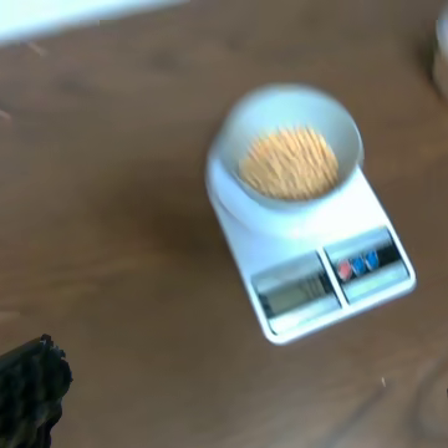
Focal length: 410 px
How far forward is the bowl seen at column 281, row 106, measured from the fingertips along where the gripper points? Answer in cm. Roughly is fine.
Around 32cm forward.

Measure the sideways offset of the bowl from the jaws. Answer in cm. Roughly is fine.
It comes to 2cm to the right.

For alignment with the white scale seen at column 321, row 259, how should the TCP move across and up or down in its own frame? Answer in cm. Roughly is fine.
The gripper should go 5cm to the right and 12cm down.

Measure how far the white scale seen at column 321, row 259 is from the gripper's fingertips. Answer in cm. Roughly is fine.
About 28cm.

